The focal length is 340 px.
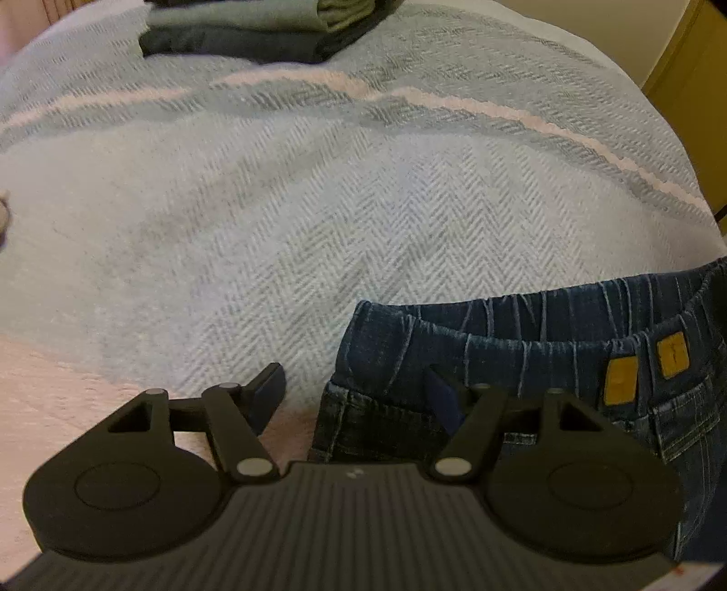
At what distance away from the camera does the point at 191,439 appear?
0.126 metres

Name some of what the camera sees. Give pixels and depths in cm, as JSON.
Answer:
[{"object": "herringbone blanket", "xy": [317, 218], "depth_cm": 18.6}]

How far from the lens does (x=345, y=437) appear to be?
128 millimetres

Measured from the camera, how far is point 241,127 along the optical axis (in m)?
0.213

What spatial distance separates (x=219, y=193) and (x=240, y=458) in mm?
168

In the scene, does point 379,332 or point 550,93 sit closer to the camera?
point 379,332

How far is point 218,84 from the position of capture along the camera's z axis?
9.28 inches

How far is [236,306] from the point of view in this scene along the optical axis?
16.1cm

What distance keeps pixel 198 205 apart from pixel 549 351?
0.205 m

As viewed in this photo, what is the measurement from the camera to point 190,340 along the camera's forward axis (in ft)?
0.497

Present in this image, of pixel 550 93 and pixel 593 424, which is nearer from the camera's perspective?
pixel 593 424

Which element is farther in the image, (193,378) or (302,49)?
(302,49)

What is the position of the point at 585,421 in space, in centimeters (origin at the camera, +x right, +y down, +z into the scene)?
(6.2, 3.5, 7.4)

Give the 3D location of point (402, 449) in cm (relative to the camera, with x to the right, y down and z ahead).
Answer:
(1.7, 6.3, 12.8)

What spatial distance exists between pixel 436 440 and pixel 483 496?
0.250ft

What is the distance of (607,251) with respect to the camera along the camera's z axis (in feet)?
0.646

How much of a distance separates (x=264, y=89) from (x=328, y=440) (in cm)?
26.1

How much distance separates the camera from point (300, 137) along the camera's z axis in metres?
0.211
